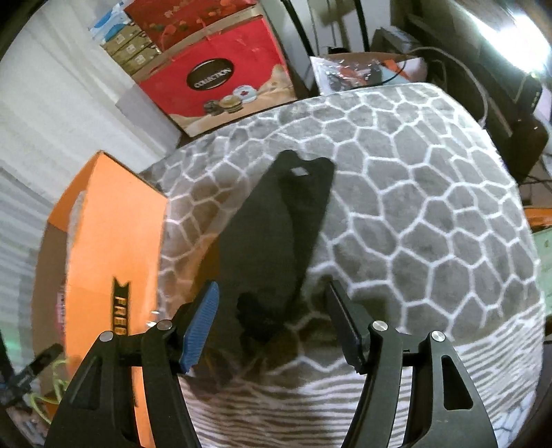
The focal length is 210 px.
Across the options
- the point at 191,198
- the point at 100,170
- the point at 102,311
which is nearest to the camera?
the point at 102,311

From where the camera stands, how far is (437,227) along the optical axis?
10.8 cm

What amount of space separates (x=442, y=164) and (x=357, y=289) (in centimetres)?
11.9

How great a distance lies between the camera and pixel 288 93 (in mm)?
452

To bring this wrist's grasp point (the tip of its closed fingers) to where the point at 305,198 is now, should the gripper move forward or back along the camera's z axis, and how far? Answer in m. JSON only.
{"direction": "forward", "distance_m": 0.020}

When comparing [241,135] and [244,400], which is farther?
[241,135]

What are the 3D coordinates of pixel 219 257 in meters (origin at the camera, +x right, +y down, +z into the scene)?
(-0.039, 0.022, 0.157)

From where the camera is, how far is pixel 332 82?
395mm

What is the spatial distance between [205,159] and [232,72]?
0.34 meters

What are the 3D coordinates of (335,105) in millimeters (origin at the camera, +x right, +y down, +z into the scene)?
(62, -119, 174)

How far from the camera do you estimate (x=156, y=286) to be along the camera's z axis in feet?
0.55

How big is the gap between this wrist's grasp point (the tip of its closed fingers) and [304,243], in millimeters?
35

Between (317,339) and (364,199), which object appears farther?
(364,199)

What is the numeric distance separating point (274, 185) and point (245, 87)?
412 mm

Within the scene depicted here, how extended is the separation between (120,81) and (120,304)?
62.0 cm

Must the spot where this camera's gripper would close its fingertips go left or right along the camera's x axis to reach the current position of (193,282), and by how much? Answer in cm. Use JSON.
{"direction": "left", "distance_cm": 6.3}

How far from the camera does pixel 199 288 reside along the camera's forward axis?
15.4 cm

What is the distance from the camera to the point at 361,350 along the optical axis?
64 mm

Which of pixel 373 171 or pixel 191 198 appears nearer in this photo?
pixel 373 171

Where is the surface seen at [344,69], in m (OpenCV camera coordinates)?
(0.190, -0.413, 0.411)

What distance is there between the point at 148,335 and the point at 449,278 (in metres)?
0.16

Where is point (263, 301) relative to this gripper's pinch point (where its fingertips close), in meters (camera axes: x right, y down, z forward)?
(-0.006, 0.011, 0.004)

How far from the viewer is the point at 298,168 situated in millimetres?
160

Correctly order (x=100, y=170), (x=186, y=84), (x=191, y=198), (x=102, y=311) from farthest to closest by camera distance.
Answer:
(x=186, y=84) > (x=191, y=198) > (x=100, y=170) > (x=102, y=311)

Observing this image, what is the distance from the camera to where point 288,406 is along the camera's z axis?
0.10 meters

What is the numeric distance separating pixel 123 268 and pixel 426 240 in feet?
0.70

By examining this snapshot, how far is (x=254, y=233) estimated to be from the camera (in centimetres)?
15.4
